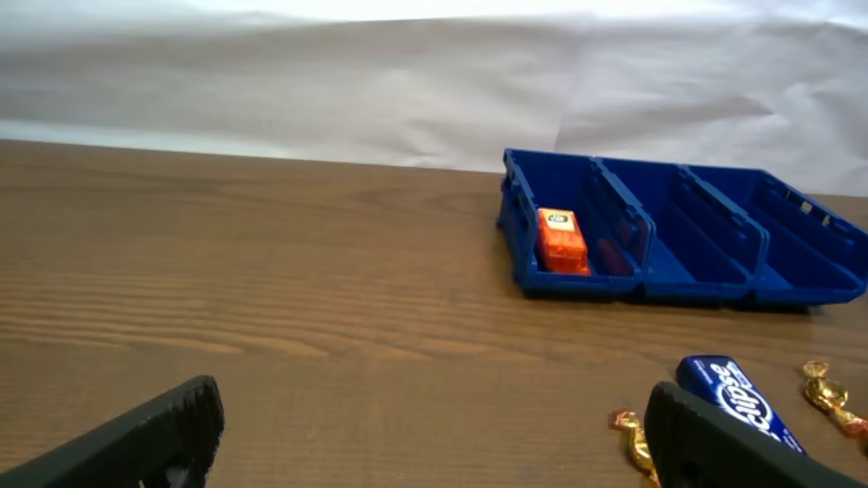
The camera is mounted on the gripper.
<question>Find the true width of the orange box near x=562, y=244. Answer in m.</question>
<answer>That'd be about 0.043 m.</answer>
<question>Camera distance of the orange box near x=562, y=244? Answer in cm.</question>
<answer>Approximately 39.2 cm.</answer>
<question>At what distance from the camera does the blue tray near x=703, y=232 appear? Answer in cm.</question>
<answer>About 43.1 cm from the camera.</answer>
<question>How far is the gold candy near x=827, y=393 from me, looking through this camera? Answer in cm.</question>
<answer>31.3 cm or so.</answer>
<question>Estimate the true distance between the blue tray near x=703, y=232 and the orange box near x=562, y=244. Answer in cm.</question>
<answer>Roughly 15.8 cm in a straight line.</answer>
